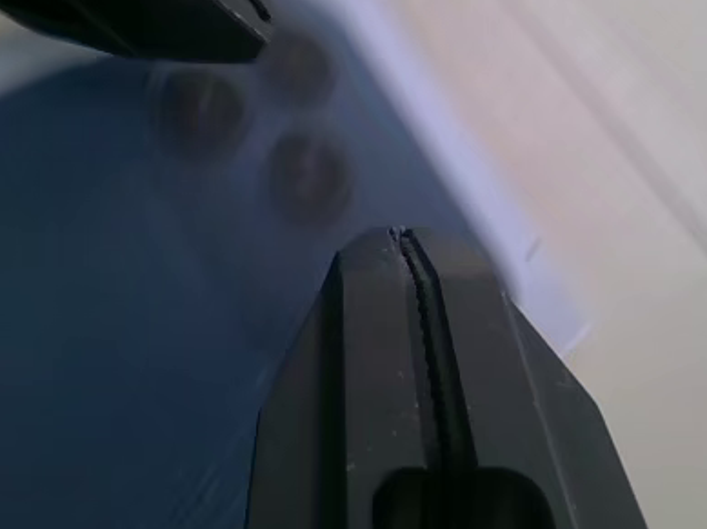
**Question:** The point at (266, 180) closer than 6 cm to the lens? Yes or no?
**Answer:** no

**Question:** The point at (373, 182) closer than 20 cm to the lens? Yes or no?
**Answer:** yes

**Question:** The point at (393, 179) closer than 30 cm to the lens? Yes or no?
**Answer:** yes

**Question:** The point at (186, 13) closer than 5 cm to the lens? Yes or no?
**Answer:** no

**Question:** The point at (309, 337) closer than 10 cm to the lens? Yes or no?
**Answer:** yes

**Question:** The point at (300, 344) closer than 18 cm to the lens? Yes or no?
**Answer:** yes

